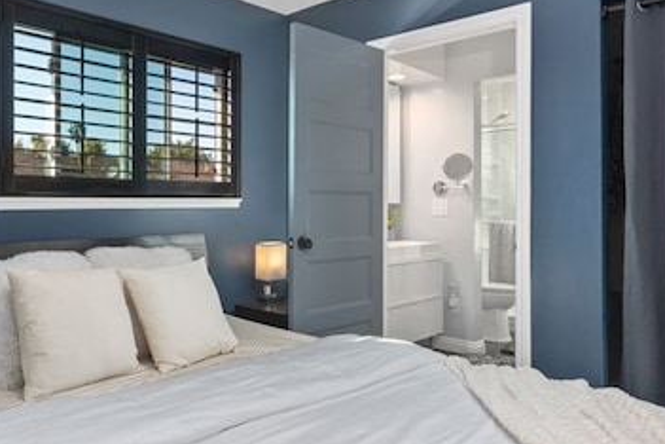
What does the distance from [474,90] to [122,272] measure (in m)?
3.56

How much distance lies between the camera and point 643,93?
293 centimetres

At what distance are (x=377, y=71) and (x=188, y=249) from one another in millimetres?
1643

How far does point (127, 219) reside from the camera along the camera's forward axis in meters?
3.02

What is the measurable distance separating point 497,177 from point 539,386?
3.21m

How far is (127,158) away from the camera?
301 cm

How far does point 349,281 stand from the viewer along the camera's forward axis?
3586mm

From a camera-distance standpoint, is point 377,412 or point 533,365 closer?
point 377,412

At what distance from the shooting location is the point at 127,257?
102 inches

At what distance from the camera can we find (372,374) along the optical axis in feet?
6.22

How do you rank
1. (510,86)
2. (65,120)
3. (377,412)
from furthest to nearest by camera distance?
(510,86) > (65,120) > (377,412)

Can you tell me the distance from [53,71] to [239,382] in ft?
6.29

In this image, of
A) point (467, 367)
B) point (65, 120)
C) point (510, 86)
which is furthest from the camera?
point (510, 86)

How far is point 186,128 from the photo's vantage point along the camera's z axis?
336 centimetres

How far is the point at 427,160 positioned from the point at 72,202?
3255 mm

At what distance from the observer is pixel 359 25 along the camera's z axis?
12.4ft

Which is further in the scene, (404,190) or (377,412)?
(404,190)

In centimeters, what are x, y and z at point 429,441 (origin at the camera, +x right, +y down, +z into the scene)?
(22, 54, 150)

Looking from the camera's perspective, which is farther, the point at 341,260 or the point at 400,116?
the point at 400,116

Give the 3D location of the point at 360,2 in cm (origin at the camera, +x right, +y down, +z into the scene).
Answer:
(16, -144, 377)

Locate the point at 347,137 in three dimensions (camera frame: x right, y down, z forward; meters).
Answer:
(0.07, -0.52, 3.55)

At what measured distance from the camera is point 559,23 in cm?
307

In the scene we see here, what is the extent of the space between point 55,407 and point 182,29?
2.54m
